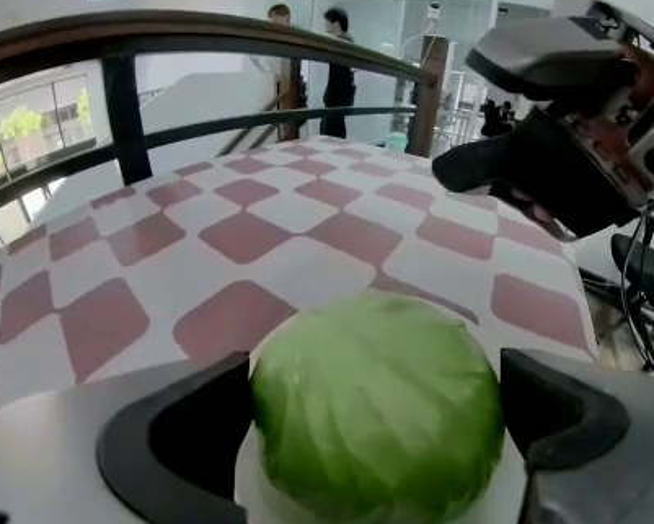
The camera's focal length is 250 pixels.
larger camera distance the spot at (393, 22) or the spot at (522, 64) = The spot at (393, 22).
farther one between the spot at (552, 64) and the spot at (299, 301) = The spot at (299, 301).
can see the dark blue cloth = No.
farther target (the cabbage at (379, 410), the spot at (206, 237)) = The spot at (206, 237).
